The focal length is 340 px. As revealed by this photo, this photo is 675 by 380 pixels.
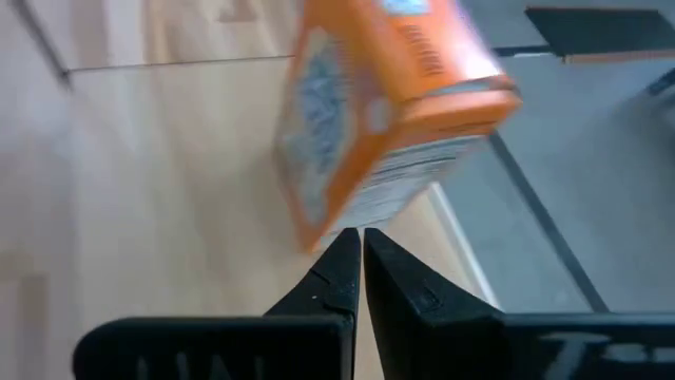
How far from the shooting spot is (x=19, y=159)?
8.36 inches

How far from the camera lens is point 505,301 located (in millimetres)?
1173

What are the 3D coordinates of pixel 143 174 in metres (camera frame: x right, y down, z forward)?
(-0.103, -0.007, 0.183)

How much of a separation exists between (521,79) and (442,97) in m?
1.960

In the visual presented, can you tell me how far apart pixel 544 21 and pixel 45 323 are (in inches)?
100.18

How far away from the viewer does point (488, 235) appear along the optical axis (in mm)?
1270

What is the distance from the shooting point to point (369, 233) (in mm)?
101

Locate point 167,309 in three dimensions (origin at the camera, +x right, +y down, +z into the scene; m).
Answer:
(-0.078, 0.056, 0.158)

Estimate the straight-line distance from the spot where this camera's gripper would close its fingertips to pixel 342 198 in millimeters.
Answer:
25

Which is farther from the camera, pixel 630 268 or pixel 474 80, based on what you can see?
pixel 630 268

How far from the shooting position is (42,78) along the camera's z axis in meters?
0.241

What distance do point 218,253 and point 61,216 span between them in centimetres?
10.9

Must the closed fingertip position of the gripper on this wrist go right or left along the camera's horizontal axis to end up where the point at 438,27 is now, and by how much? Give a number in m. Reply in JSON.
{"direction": "right", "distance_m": 0.018}

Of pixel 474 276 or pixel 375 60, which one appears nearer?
pixel 375 60

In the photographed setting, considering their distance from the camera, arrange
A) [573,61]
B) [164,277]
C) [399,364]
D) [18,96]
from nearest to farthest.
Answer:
1. [399,364]
2. [164,277]
3. [18,96]
4. [573,61]

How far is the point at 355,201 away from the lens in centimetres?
12.8

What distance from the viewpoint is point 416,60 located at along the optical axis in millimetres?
92

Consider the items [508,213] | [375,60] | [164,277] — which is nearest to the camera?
[375,60]

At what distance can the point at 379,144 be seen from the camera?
0.324 ft

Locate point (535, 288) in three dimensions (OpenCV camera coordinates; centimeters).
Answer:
(70.7, 35.9, 122.2)

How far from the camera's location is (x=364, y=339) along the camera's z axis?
17.3 cm

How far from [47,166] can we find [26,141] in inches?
0.90

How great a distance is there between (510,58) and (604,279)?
115.2cm

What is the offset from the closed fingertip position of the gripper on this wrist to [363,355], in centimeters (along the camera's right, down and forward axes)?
(0.2, 6.4, 6.0)

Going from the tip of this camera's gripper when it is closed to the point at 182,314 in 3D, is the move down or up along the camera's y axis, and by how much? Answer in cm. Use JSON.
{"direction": "down", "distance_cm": 4.0}

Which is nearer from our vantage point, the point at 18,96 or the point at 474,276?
the point at 474,276

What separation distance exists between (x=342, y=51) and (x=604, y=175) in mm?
1921
